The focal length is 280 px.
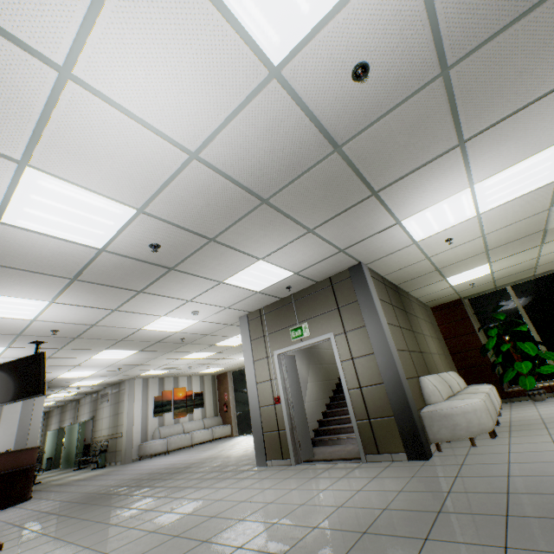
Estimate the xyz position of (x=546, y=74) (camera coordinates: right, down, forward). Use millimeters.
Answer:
(2377, -1789, 2441)

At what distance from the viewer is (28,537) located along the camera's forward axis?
397 centimetres

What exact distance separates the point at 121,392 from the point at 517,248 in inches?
604

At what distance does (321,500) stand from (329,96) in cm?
421

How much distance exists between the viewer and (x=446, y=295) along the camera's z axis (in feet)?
29.0

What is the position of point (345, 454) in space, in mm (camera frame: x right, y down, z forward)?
(1346, 3462, 5418)

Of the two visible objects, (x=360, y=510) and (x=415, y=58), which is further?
(x=360, y=510)

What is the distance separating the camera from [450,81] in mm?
2367

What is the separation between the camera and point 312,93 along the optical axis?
224cm

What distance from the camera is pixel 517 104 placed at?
268 centimetres

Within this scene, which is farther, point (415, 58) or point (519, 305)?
point (519, 305)

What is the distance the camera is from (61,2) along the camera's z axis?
154 cm

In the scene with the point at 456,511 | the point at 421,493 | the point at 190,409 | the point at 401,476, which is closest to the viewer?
the point at 456,511

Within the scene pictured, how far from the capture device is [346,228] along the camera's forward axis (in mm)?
4168

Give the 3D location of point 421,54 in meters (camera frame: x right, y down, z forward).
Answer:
(1.10, -1.70, 2.12)

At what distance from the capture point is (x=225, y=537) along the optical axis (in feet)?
8.97

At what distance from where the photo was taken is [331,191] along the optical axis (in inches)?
132

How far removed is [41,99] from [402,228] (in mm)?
4506

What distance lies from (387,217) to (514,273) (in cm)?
641

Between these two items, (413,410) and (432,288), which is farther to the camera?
(432,288)

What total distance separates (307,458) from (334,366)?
4.22m

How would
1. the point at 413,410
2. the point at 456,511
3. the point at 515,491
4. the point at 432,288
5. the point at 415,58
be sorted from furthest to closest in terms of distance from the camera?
the point at 432,288, the point at 413,410, the point at 515,491, the point at 456,511, the point at 415,58

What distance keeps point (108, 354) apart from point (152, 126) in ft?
26.3
